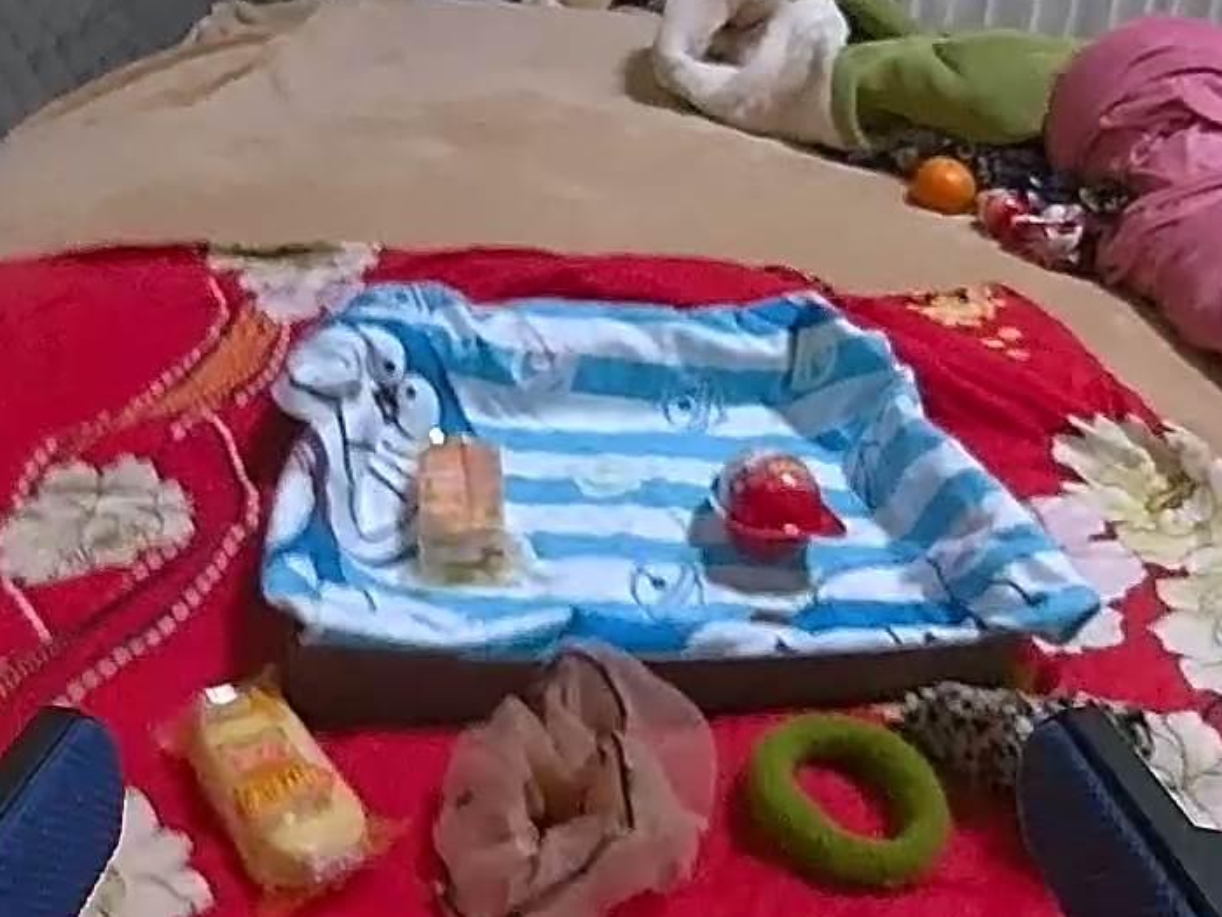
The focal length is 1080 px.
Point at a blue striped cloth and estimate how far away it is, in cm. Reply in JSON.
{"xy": [599, 432], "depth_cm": 58.0}
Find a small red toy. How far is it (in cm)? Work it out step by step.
Location: (774, 505)
Edge pixels: (747, 455), (795, 552)
Apparent size = sqrt((795 - 747)**2 + (552 - 455)**2) = 108 px
Actual size ~ 4.9 cm
Depth = focal length * actual size / apparent size = 1080 * 4.9 / 108 = 49.0 cm
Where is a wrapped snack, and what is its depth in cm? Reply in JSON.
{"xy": [463, 510], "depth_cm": 47.0}
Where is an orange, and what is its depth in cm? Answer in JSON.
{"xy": [940, 182], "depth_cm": 103.5}
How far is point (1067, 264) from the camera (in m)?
0.907
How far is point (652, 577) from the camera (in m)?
0.482
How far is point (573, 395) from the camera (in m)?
0.587
